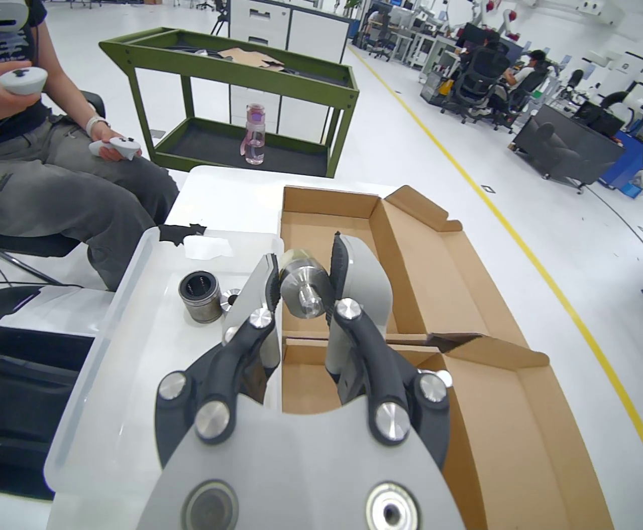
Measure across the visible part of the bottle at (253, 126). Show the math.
Physical size ≈ 22.1 cm
Edge pixels: (251, 164), (255, 104)
Size in pixels = sqrt((255 - 251)^2 + (164 - 104)^2) = 60 px
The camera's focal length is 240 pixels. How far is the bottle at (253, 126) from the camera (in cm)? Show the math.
Depth = focal length * physical size / size in pixels = 240 * 22.1 / 60 = 88.4 cm
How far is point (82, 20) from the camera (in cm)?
332.6
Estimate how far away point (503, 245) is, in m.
1.600
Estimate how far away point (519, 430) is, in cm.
31.2
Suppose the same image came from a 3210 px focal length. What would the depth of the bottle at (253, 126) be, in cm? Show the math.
Depth = focal length * physical size / size in pixels = 3210 * 22.1 / 60 = 1182.3 cm
